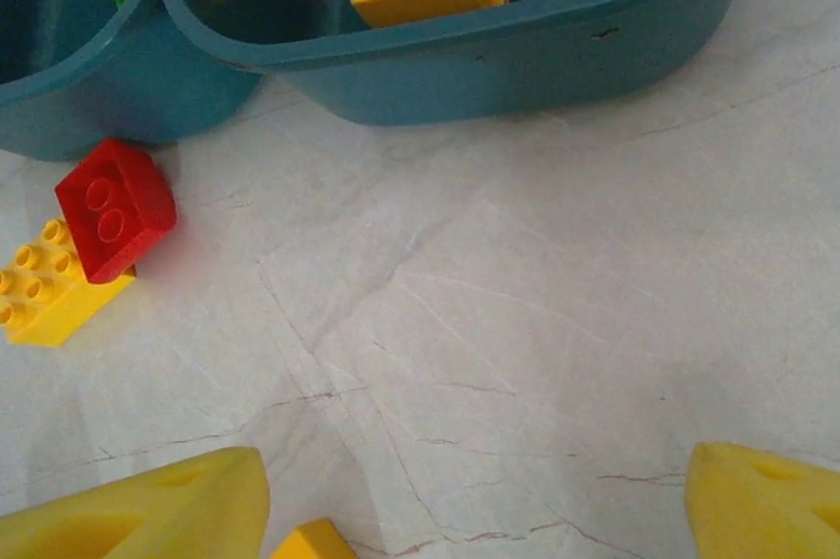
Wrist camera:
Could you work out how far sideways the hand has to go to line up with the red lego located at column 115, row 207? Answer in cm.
Just about 13 cm to the left.
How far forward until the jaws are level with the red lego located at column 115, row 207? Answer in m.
0.13 m ahead.
